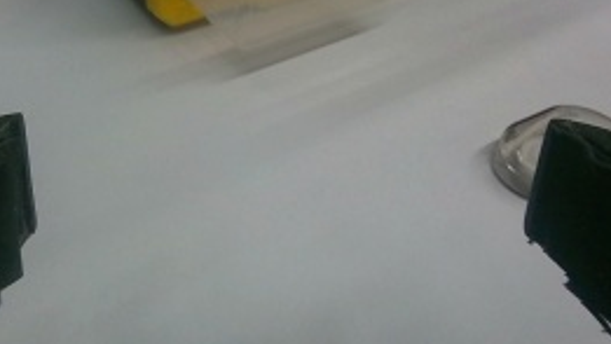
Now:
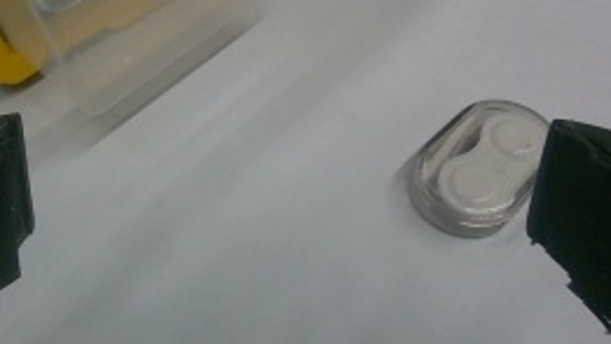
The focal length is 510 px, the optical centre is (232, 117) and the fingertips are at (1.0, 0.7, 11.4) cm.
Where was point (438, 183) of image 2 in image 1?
[518, 157]
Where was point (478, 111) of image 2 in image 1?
[561, 111]
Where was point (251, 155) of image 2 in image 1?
[359, 112]
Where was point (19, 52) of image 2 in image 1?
[187, 0]
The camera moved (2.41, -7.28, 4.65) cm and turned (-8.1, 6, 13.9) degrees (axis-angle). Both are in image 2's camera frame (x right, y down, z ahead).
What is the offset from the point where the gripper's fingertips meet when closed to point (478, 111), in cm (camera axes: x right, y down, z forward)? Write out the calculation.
In image 1: (561, 111)
Lens distortion: small
With the camera's turn undone = (561, 111) rotated by (8.1, -6, -13.9) degrees = (477, -29)
Shift in y = -29 - 111 = -140 px
Pixels from centre = -29 - 117 = -146 px
Depth = (focal length · move down - pixels from centre · move ahead) / shift = (510 · (-7.28) - (-146) · 4.65) / (-140) = (-3712.8 - (-678.9)) / (-140) = -3033.9 / (-140) = 21.7 cm
Right of the camera = (x - centre x) · depth / focal length = (478 - 232) · 21.7 / 510 = 10.5 cm
Down from the camera = (y - centre y) · depth / focal length = (111 - 117) · 21.7 / 510 = -0.3 cm
Offset = (right, down, depth) - fingertips = (10.5, -0.3, 21.7) - (1.0, 0.7, 11.4) = (9.5, -1.0, 10.3) cm
Between the fingers? no
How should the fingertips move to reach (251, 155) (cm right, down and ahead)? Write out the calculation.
In image 1: (359, 112)
Lens distortion: small
With the camera's turn undone = (359, 112) rotated by (8.1, -6, -13.9) degrees = (292, 17)
Shift in y = 17 - 155 = -138 px
Pixels from centre = 17 - 117 = -100 px
Depth = (focal length · move down - pixels from centre · move ahead) / shift = (510 · (-7.28) - (-100) · 4.65) / (-138) = (-3712.8 - (-465)) / (-138) = -3247.8 / (-138) = 23.5 cm
Right of the camera = (x - centre x) · depth / focal length = (251 - 232) · 23.5 / 510 = 0.9 cm
Down from the camera = (y - centre y) · depth / focal length = (155 - 117) · 23.5 / 510 = 1.8 cm
Offset = (right, down, depth) - fingertips = (0.9, 1.8, 23.5) - (1.0, 0.7, 11.4) = (-0.1, 1.1, 12.1) cm
Between the fingers? no
